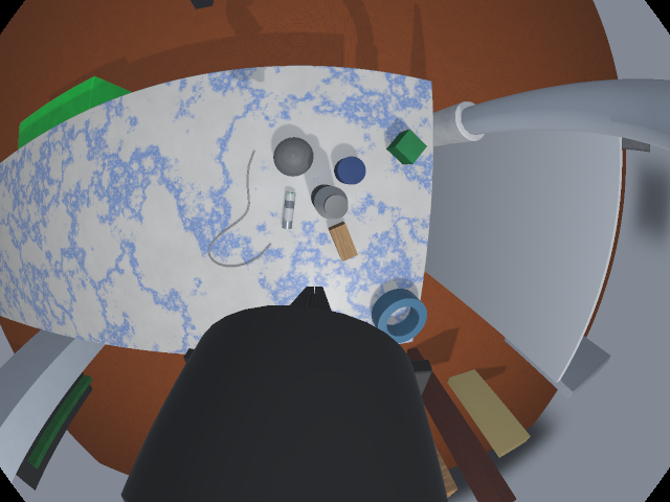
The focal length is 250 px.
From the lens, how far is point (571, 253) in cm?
36.5

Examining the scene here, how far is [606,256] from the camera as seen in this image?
0.890ft

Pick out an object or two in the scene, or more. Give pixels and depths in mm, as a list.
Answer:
- ball [293, 156]: 356 mm
- bottle [332, 203]: 305 mm
- battery [288, 210]: 427 mm
- block [342, 241]: 452 mm
- cylinder [350, 170]: 401 mm

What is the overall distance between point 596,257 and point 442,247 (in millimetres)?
637

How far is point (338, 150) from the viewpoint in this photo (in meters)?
0.425

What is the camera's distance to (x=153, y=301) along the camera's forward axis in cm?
45.0

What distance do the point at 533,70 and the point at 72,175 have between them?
2662 mm

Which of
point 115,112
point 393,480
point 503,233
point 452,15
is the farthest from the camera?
point 452,15

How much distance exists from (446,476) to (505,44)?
9.258ft

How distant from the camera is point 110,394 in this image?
4.634 ft

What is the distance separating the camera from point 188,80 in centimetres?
33.6

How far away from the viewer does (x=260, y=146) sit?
402mm

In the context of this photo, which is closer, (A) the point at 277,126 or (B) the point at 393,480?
(B) the point at 393,480

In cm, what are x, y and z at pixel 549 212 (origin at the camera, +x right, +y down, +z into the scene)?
(50.0, -8.9, 42.3)

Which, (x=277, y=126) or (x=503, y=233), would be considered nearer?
(x=277, y=126)

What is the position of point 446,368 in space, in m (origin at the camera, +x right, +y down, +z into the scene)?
(0.942, 0.995, 1.789)

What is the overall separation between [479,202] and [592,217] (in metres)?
0.393

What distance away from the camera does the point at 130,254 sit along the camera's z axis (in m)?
0.412
